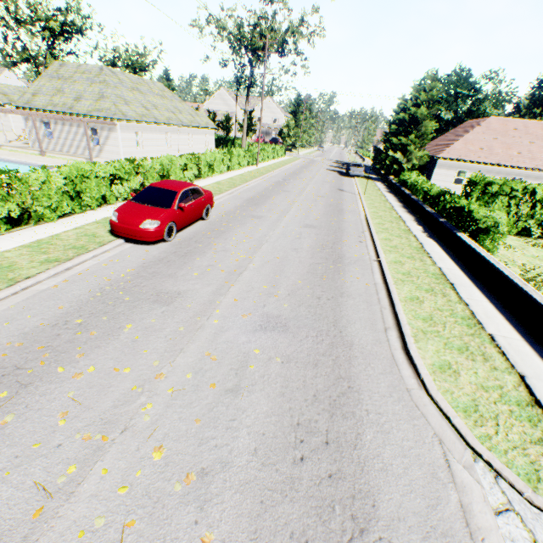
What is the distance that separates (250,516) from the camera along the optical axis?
10.0 ft

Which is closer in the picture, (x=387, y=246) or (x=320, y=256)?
(x=320, y=256)

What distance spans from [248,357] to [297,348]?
41.5 inches

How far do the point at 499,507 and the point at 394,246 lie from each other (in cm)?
947

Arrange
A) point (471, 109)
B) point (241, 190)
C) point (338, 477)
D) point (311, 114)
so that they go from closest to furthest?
point (338, 477)
point (241, 190)
point (471, 109)
point (311, 114)

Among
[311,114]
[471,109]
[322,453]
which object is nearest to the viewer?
[322,453]

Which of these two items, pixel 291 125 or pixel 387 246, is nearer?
pixel 387 246

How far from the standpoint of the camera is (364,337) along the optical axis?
20.2 ft

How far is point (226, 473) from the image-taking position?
3.41m

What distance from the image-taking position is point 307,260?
379 inches

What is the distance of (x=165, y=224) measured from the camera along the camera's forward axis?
921 centimetres

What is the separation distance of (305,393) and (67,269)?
23.1 ft

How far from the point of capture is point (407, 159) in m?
29.5

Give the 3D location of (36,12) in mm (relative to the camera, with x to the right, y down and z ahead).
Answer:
(-38021, -41857, 43844)

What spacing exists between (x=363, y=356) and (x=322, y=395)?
57.7 inches

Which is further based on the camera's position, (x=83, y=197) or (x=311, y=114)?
(x=311, y=114)

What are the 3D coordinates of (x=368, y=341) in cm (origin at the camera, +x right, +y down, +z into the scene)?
(216, 156, 604)

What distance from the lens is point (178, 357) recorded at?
197 inches

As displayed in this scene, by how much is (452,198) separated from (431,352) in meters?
13.9

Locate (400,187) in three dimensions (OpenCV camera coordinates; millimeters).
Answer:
(11236, -7258, 23578)

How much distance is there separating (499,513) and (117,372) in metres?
5.69

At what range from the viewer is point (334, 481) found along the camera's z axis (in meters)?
3.46

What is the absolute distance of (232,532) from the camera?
292cm
